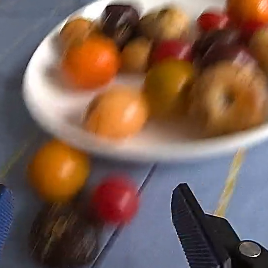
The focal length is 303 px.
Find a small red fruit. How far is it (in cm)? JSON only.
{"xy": [114, 198], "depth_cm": 15.5}
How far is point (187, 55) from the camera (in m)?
0.219
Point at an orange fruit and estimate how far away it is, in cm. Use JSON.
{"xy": [59, 170], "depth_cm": 17.2}
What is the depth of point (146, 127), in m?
0.200
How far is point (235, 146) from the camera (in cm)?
13.8
